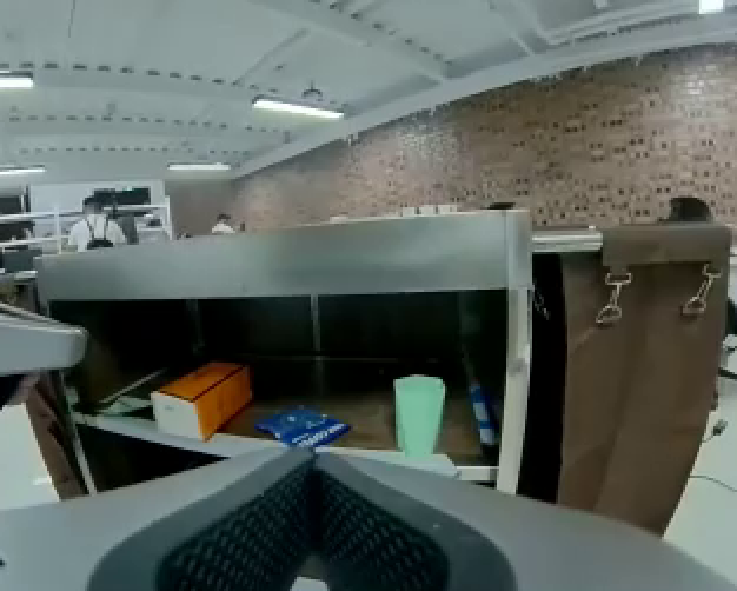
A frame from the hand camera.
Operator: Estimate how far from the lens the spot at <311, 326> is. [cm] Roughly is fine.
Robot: 87 cm
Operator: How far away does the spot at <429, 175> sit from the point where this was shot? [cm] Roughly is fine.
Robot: 401 cm
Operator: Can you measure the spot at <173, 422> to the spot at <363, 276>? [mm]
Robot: 375 mm
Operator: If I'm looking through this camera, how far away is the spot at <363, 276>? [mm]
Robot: 369 mm
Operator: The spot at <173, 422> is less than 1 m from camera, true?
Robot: yep
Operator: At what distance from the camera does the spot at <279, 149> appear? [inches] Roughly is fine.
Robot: 205 in
